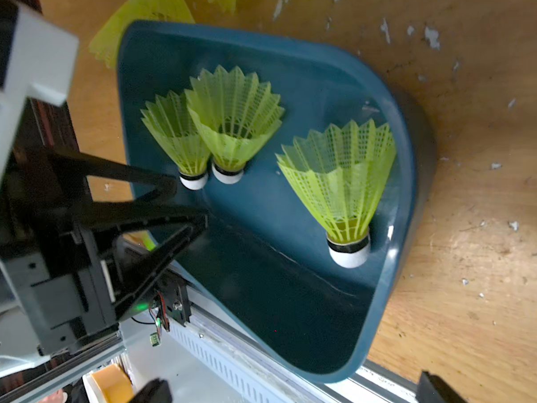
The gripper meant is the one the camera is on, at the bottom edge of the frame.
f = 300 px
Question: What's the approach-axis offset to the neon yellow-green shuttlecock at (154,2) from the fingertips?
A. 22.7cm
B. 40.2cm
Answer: A.

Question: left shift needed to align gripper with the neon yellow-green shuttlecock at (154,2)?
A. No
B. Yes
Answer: B.

